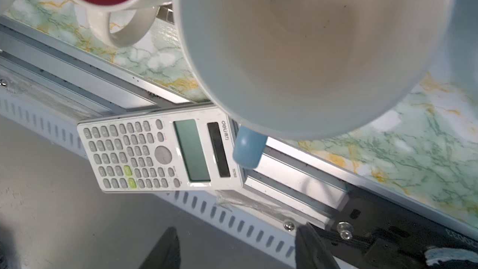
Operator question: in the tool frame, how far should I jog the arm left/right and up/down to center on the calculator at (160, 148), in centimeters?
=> 6.4 cm left; 5.3 cm down.
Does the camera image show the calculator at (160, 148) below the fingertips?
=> No.
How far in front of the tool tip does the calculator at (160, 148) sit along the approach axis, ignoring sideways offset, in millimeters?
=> About 123 mm.
